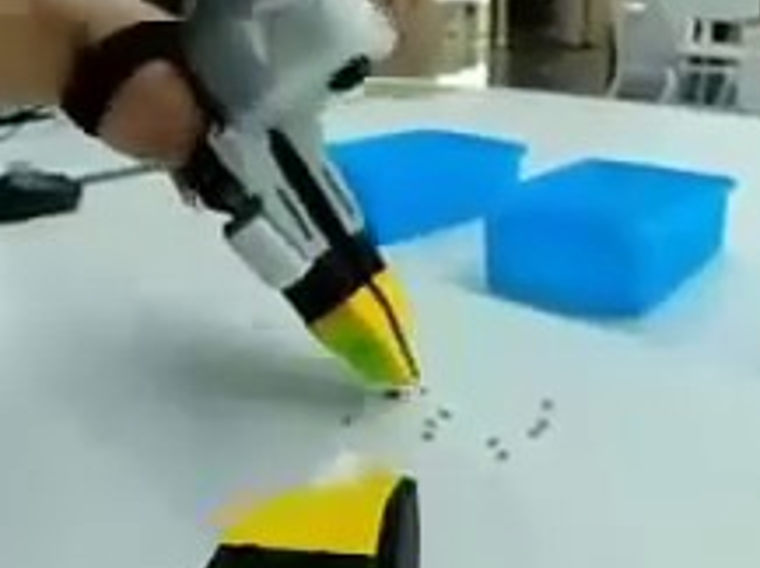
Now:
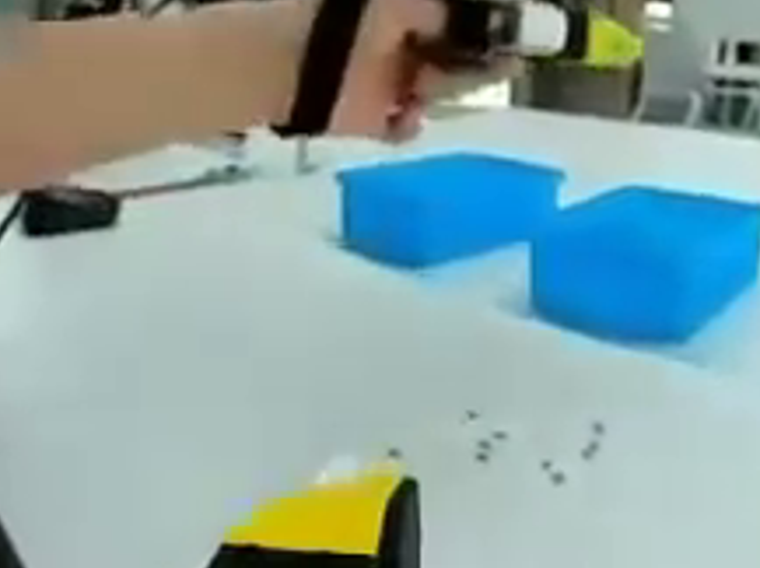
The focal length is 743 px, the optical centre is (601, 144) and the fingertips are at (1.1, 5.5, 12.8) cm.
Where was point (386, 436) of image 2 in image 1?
[337, 418]
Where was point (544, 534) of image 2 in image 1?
[519, 518]
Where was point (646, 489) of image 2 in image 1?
[596, 468]
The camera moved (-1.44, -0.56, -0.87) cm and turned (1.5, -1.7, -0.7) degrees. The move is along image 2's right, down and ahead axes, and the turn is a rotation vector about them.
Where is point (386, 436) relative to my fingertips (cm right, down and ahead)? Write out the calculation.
In image 1: (337, 418)
Lens distortion: too large to triangulate
Depth by eye ≈ 30.1 cm
Right of the camera ≈ -9.5 cm
Down from the camera ≈ 12.9 cm
From the fingertips = (right, down, depth) − fingertips = (-9.5, 12.9, 30.1) − (1.1, 5.5, 12.8) = (-10.6, 7.4, 17.3) cm
Between the fingers? no
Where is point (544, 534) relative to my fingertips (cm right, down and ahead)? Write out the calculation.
In image 1: (519, 518)
Lens distortion: too large to triangulate
Depth by eye ≈ 24.4 cm
Right of the camera ≈ -2.1 cm
Down from the camera ≈ 14.2 cm
From the fingertips = (right, down, depth) − fingertips = (-2.1, 14.2, 24.4) − (1.1, 5.5, 12.8) = (-3.2, 8.7, 11.6) cm
Between the fingers? no
